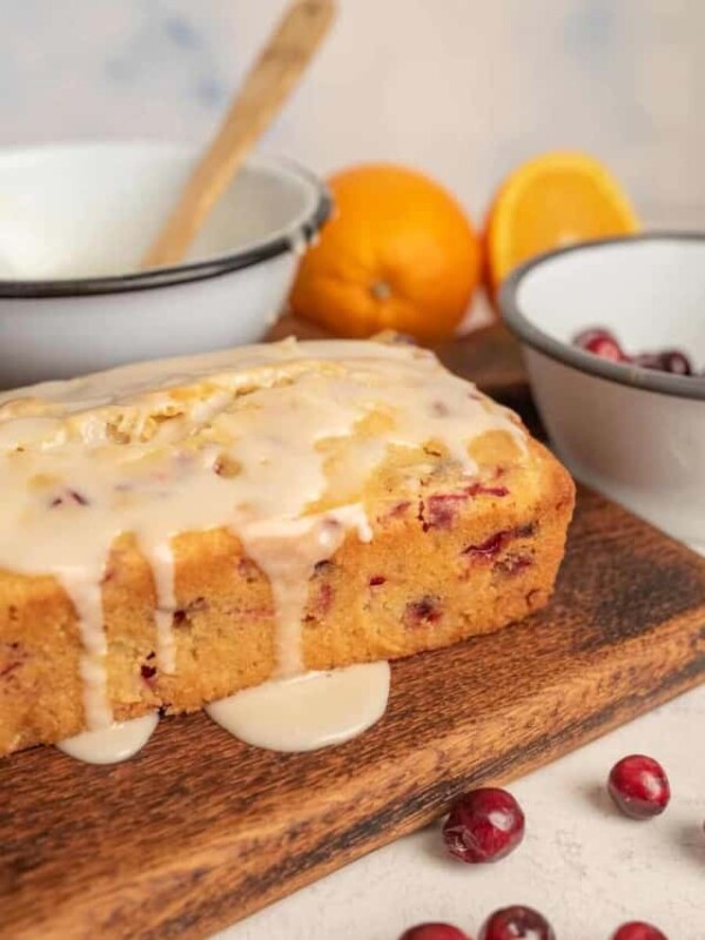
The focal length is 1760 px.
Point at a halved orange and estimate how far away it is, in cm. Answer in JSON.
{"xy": [552, 210], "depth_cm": 69.5}
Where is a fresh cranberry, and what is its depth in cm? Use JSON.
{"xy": [484, 826], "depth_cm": 42.7}
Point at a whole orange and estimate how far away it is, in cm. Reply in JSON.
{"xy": [389, 257], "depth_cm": 62.1}
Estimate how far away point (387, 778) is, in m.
0.430
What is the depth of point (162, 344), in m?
0.534
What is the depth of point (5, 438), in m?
0.456
